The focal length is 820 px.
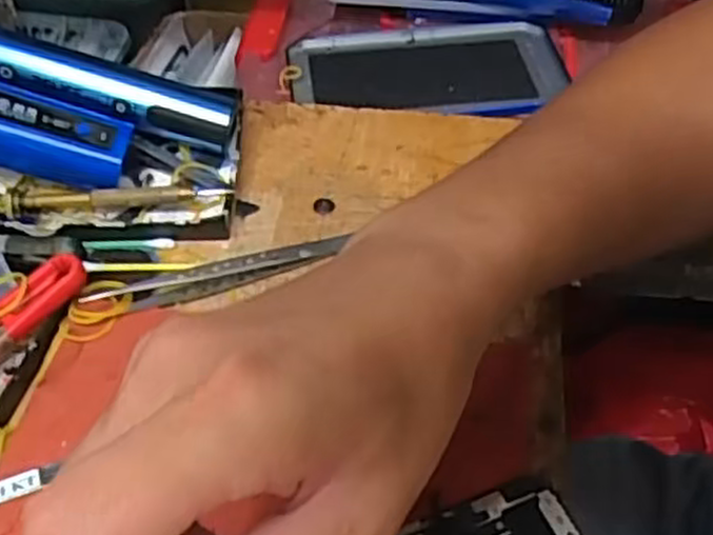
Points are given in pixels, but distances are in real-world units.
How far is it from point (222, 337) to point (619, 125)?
0.573 feet

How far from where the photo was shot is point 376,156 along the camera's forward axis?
0.441 meters

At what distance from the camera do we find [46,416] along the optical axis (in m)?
0.332

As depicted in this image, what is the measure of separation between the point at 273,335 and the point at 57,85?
0.270m

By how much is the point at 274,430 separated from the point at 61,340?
0.677 ft

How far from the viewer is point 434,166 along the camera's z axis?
436mm

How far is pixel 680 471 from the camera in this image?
489 mm

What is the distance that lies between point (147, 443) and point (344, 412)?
0.044 meters

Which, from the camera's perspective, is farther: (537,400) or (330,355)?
(537,400)

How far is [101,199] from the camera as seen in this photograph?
0.401m

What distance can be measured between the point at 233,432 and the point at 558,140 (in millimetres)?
168

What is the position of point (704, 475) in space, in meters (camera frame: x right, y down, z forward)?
(0.210, 0.126, 0.485)

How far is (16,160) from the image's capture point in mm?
395

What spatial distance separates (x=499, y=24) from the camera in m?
0.558

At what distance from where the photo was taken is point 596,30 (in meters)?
0.550

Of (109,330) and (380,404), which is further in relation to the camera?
(109,330)

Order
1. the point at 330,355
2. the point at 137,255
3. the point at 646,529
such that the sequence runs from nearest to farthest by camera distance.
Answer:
the point at 330,355 → the point at 137,255 → the point at 646,529

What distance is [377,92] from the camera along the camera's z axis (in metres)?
0.513

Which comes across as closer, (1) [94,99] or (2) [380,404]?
(2) [380,404]

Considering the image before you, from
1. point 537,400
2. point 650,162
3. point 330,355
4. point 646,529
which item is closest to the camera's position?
point 330,355

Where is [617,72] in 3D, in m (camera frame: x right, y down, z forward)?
(0.101, -0.075, 0.314)

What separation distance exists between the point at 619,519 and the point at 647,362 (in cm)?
36.1

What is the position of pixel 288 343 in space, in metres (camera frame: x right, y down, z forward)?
(-0.016, 0.018, 0.194)
